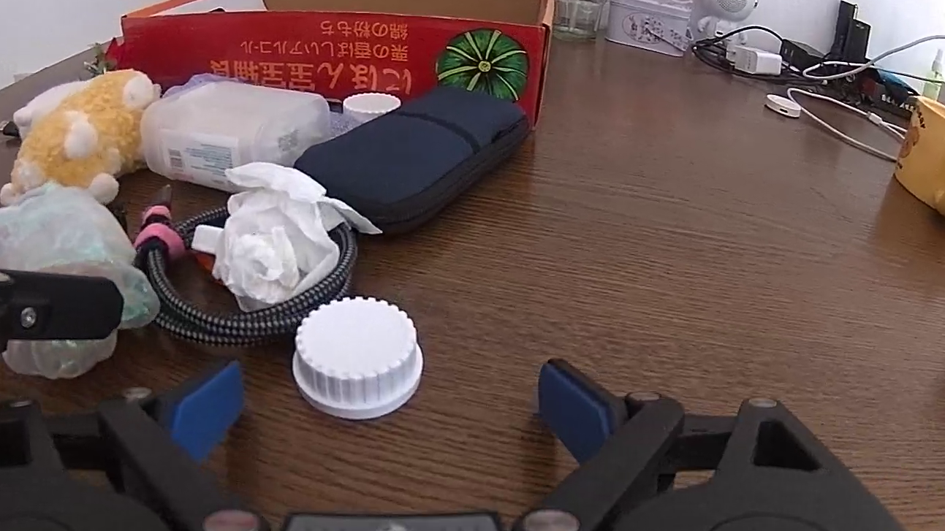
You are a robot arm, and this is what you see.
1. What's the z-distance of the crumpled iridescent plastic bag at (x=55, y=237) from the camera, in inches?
Its depth is about 5.8 inches.
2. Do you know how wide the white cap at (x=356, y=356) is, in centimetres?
About 4.1 centimetres.
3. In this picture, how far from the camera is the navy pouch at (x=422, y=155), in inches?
Depth: 10.0 inches.
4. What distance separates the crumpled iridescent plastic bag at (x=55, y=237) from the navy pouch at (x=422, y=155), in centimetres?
I'd say 16.4 centimetres.
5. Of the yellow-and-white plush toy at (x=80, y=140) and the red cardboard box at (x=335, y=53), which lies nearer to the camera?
Pretty sure it's the yellow-and-white plush toy.
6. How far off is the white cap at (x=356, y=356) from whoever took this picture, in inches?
That's 6.4 inches.
